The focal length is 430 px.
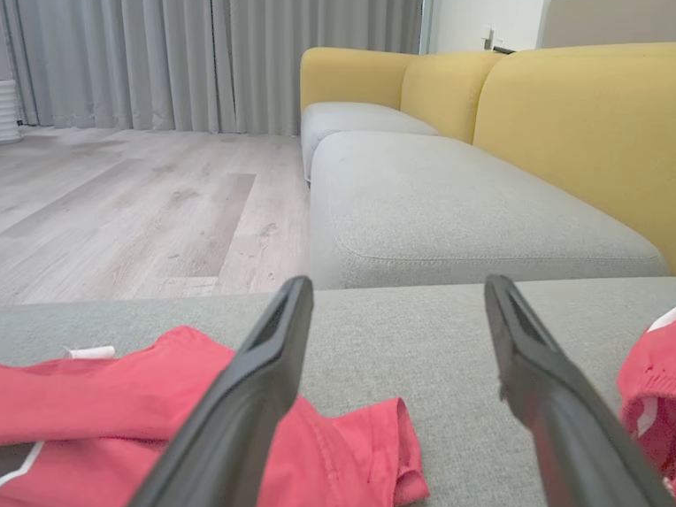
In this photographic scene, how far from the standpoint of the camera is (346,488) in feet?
0.59

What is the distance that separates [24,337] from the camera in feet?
1.11

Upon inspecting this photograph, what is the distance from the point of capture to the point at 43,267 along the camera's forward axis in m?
1.28

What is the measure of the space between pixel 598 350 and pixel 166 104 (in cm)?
365.6

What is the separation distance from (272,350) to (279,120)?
3.63 meters

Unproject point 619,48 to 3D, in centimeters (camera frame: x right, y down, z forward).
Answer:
(65.4, -48.2, 91.8)

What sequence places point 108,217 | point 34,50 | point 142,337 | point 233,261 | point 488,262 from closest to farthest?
point 142,337, point 488,262, point 233,261, point 108,217, point 34,50

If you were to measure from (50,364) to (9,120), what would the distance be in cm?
314.4

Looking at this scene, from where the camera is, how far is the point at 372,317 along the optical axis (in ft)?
1.20

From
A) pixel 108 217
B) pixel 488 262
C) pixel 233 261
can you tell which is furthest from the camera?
pixel 108 217

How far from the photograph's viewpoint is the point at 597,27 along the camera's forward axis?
1.33 metres

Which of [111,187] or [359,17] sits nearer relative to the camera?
[111,187]

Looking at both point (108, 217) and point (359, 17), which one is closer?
point (108, 217)

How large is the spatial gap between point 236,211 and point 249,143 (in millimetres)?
1489

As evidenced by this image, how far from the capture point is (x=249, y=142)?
3.17 meters

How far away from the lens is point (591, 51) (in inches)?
38.97

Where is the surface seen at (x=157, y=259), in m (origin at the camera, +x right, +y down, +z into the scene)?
(-0.523, 0.018, 1.346)

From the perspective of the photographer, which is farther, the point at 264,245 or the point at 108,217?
the point at 108,217

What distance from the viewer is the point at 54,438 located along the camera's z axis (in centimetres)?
18.3

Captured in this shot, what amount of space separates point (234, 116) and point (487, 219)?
3.18 metres

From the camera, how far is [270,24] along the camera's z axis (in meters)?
3.27

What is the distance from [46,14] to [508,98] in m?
3.30

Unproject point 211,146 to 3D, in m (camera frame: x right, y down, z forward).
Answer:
(-0.822, -0.710, 2.988)
